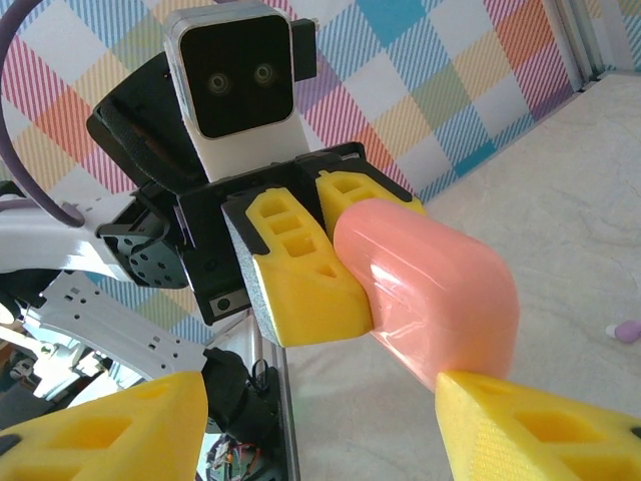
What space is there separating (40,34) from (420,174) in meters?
0.663

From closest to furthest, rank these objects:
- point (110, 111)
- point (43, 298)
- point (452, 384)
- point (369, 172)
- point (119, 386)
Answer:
point (452, 384)
point (369, 172)
point (110, 111)
point (43, 298)
point (119, 386)

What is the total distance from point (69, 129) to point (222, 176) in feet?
1.979

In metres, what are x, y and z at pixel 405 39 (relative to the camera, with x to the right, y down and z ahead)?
(0.150, -0.339, 0.655)

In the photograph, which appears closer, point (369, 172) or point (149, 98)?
point (369, 172)

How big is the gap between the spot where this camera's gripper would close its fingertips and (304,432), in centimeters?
47.1

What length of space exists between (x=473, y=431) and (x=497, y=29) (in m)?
0.775

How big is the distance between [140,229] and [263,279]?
7.54 inches

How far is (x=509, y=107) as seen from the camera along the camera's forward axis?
2.420 ft

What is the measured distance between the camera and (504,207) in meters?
0.580

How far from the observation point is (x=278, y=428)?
1.765 ft

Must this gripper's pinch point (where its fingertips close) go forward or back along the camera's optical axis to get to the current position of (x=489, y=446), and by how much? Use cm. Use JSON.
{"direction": "back", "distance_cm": 2.6}

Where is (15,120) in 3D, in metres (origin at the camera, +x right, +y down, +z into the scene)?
(-0.478, -0.193, 0.620)

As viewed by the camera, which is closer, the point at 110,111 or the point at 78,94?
the point at 110,111

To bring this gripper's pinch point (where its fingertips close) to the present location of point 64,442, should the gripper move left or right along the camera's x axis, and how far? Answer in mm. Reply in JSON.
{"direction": "left", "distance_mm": 43}

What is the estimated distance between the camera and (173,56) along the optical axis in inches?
5.31

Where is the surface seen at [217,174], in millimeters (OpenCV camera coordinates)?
(-44, -30, 178)

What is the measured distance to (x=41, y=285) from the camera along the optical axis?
1.347 ft

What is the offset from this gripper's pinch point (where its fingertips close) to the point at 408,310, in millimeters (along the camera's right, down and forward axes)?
(21, -19, 3)

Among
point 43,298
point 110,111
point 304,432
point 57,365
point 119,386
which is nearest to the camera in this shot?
point 110,111

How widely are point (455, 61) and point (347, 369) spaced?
55.0 cm

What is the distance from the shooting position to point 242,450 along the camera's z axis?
51.7cm

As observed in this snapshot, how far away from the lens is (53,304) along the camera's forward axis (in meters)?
0.413

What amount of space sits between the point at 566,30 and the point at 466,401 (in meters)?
0.832

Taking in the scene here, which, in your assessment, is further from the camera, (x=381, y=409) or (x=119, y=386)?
(x=119, y=386)

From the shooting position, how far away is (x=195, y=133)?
16.5 cm

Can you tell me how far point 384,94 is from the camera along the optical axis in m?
0.690
